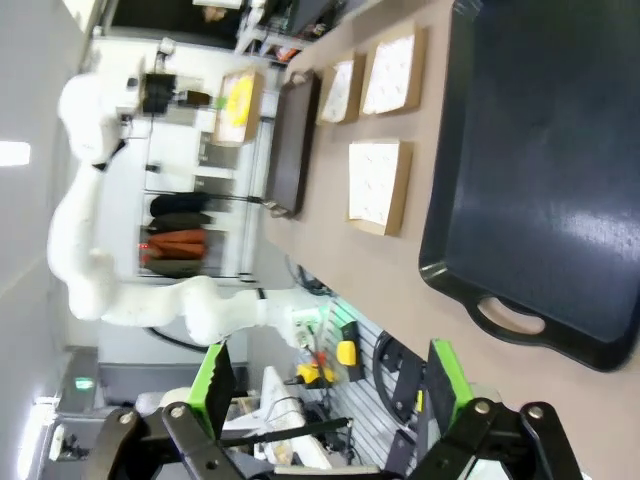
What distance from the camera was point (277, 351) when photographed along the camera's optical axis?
354.0cm

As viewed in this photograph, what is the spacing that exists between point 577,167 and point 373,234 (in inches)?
14.42

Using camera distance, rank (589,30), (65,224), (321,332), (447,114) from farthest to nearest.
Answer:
(321,332) → (65,224) → (447,114) → (589,30)

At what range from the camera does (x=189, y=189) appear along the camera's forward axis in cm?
407.5

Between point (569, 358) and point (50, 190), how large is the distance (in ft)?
13.95

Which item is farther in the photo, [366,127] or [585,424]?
[366,127]

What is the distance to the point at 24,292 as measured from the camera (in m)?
2.49

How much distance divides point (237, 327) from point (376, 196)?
2.014 feet

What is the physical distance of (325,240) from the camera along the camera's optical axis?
2.526 ft

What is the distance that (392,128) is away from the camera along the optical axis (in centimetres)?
56.3

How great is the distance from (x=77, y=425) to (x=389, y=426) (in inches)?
139.59

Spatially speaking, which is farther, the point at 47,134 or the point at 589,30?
the point at 47,134

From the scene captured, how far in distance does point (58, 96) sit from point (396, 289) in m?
3.94

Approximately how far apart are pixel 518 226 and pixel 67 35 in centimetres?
409.4

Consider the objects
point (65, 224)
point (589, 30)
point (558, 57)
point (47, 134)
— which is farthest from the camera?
point (47, 134)

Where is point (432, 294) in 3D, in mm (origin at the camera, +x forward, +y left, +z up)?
(466, -149, -63)

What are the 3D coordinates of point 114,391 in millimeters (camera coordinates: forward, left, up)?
(4013, 2738, -1913)

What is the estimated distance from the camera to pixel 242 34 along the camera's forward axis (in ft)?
10.20

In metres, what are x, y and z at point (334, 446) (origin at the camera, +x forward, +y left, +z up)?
(0.930, -0.039, -0.568)

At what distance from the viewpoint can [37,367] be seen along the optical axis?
2.65 m

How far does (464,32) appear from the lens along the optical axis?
385 mm

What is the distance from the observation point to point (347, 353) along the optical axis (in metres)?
0.88

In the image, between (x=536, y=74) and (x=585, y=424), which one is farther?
(x=536, y=74)
